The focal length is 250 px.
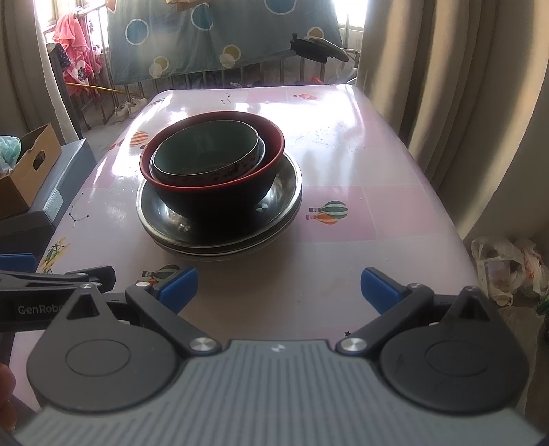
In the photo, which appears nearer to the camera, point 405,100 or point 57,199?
point 57,199

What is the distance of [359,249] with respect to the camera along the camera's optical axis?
11.57 inches

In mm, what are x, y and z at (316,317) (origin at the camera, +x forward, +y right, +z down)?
(238, 37, 108)

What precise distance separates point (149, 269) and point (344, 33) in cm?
193.4

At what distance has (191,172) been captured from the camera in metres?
0.28

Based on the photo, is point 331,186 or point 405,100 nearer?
point 331,186

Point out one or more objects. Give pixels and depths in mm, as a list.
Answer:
- green bowl [206,151]: 291 mm
- red-rimmed black bowl [213,192]: 216 mm

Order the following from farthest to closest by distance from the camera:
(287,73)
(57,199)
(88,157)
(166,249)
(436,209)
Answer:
(287,73), (88,157), (57,199), (436,209), (166,249)

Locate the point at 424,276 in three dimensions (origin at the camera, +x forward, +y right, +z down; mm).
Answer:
(265, 173, 80)

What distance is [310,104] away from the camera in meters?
0.58

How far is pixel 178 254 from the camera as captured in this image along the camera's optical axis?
24.7 cm

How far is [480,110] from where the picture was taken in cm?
65.3

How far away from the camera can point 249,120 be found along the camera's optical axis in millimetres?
315

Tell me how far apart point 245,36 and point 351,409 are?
6.405ft

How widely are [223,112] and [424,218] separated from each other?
1.031ft

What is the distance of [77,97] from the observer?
161.4cm

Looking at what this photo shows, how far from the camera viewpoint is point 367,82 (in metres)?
0.79

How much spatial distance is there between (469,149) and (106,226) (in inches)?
42.96
